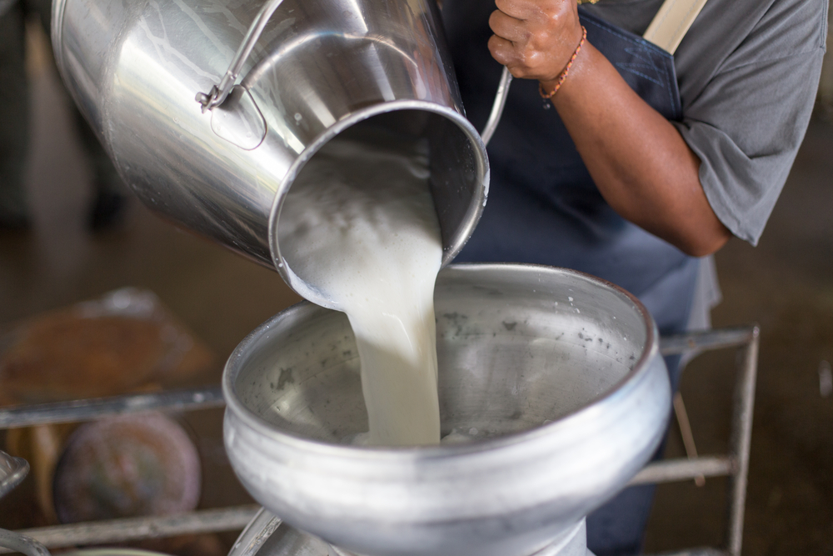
The true length of the beaded bracelet, not its pixel size, is 63 millimeters.
The camera is separated from the beaded bracelet by 794 millimeters.
